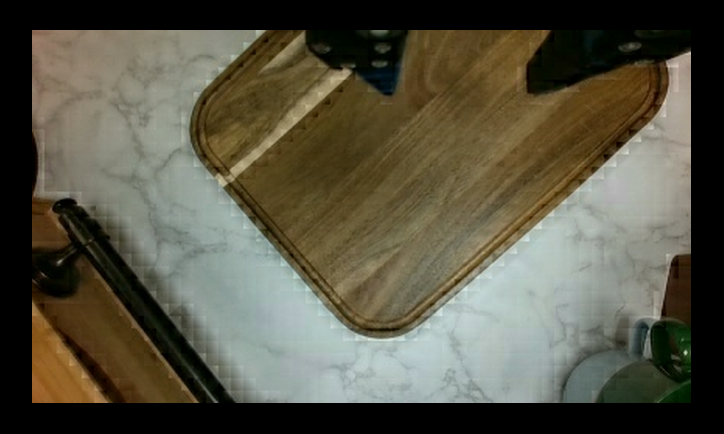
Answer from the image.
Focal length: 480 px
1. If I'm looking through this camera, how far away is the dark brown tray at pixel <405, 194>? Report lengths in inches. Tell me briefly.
Around 18 inches.
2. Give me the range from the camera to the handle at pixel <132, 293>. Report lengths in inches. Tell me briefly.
About 15 inches.
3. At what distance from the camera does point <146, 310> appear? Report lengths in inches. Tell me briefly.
Approximately 15 inches.
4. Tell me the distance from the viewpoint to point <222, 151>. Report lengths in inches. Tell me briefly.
It's roughly 19 inches from the lens.
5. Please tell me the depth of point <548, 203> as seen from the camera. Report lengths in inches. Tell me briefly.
Roughly 18 inches.
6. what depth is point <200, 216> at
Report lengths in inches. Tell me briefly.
Looks like 19 inches.
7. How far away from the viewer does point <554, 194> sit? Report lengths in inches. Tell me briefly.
18 inches or so.
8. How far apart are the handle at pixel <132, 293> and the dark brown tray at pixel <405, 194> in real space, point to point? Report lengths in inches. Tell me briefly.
That's roughly 10 inches.
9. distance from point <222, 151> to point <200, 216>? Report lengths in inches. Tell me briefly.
~3 inches
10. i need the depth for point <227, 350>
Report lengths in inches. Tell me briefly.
Maybe 18 inches.
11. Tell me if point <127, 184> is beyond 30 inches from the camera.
no
